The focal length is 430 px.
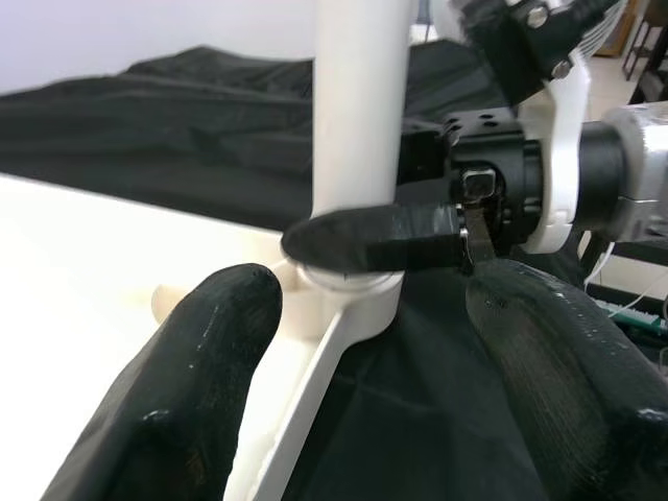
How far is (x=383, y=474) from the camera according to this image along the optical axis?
0.617 feet

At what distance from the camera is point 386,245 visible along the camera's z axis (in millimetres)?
147

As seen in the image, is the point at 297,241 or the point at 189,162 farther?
the point at 189,162

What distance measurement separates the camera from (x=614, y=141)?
0.162 metres

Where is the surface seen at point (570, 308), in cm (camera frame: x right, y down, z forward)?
(3.9, 0.9, 6.9)

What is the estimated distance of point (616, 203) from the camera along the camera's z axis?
0.165 meters

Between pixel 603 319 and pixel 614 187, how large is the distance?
0.120 m

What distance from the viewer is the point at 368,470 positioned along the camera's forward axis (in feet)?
0.623

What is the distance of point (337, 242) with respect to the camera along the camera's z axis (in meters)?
0.156

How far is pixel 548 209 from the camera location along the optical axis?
0.156 m

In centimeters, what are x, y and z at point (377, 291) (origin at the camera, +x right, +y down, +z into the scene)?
(2.0, 1.9, 20.8)

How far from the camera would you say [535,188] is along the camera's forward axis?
0.509 ft

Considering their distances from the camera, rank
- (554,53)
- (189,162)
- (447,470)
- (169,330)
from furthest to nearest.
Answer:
(189,162) → (447,470) → (554,53) → (169,330)

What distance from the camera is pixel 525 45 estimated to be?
0.133m

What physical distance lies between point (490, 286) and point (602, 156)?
11.2 centimetres

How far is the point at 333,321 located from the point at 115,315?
0.140 meters

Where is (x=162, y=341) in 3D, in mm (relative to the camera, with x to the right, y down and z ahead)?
(-27, 14, 65)

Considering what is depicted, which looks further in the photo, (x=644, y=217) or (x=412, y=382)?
(x=412, y=382)

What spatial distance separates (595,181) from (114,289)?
0.870 ft

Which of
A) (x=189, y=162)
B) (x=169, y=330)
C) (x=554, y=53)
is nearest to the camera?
(x=169, y=330)

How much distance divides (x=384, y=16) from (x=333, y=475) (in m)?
0.186

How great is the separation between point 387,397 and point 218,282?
160 millimetres

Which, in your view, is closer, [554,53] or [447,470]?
[554,53]
